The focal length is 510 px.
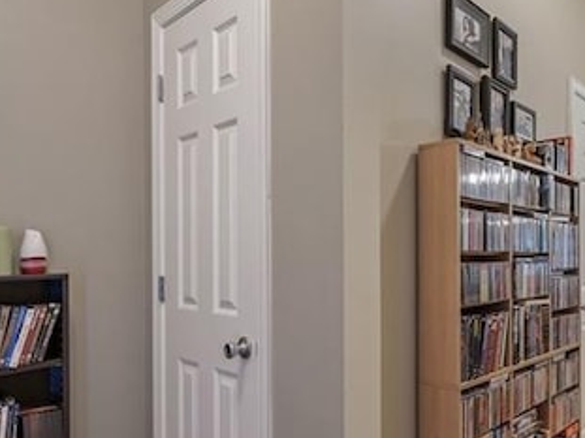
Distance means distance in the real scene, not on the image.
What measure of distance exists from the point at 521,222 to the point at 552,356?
0.55 m

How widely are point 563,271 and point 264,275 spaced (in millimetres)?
1230

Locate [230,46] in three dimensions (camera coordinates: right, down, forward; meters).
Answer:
(-0.17, -0.55, 1.77)

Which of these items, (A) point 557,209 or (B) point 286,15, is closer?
(B) point 286,15

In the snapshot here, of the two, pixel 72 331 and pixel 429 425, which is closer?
pixel 429 425

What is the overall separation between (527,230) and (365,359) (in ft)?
2.67

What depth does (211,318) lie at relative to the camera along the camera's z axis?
1.80 m

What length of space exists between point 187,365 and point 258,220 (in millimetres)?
676

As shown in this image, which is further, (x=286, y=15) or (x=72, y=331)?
(x=72, y=331)

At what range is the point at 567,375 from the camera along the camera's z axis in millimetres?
1859

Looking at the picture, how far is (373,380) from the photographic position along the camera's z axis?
131 cm

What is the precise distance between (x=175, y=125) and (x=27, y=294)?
753 millimetres

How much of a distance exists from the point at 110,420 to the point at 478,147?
1.68 meters

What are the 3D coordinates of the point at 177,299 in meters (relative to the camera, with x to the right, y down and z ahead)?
(-0.39, 0.30, 2.00)

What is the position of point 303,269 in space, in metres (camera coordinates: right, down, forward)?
(0.04, 0.14, 1.40)

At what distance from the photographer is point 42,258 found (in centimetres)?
188

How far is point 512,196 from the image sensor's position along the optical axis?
163cm

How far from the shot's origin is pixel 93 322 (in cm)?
209

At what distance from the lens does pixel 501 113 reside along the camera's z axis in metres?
1.98

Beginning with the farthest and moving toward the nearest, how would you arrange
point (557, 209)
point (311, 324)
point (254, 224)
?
point (557, 209) → point (254, 224) → point (311, 324)

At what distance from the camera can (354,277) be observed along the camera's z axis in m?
1.28

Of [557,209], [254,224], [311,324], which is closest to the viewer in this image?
[311,324]

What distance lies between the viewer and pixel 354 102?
132 cm
